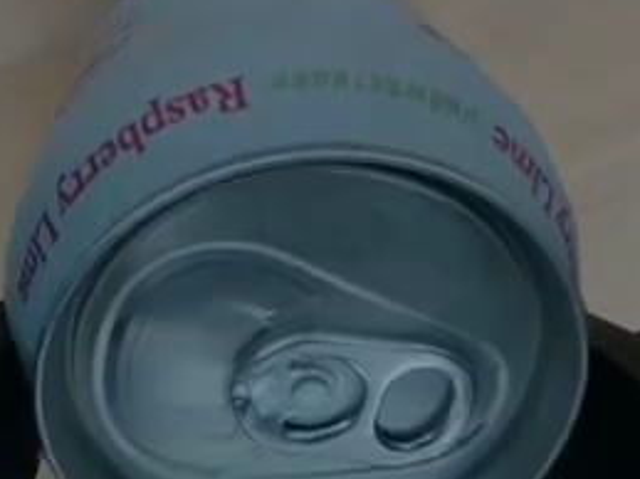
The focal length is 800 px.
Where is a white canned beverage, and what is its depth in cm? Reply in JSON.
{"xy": [297, 317], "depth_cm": 7.8}
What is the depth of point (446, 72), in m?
0.081
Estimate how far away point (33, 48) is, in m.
0.181
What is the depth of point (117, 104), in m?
0.082
